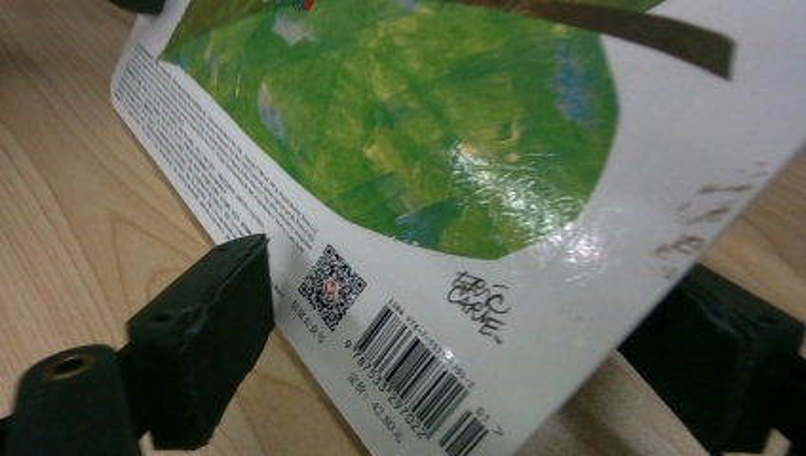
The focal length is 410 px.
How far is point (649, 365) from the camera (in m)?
0.07
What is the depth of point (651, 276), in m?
0.06
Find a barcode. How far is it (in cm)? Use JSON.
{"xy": [432, 394], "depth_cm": 7.5}
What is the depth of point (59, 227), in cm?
13.9
